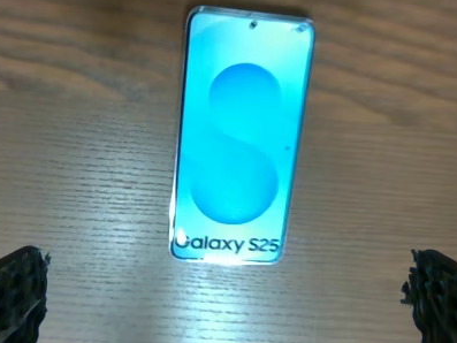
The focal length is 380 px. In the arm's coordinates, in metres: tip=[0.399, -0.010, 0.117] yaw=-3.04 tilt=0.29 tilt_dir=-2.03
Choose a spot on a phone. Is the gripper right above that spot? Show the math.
Phone: at (248, 46)
Spot straight below the gripper: (192, 154)
Gap right in the image ≈ 0.030 m
Gap up in the image ≈ 0.058 m
Image right, in the arm's axes = (cos(yaw), sin(yaw)) = (cos(-3.04), sin(-3.04)) = (-0.995, -0.101)
Image up, in the arm's axes = (-sin(yaw), cos(yaw)) = (0.101, -0.995)
Move = gap right · image right + gap up · image up = 0.030 · (-0.995, -0.101) + 0.058 · (0.101, -0.995) = (-0.024, -0.061) m
New position = tip + move = (0.399, -0.010) + (-0.024, -0.061) = (0.375, -0.071) m
Length of the move = √((-0.024)² + (-0.061)²) = 0.066 m
Lined up (within 0.02 m)? 0.066 ≥ 0.02, so no
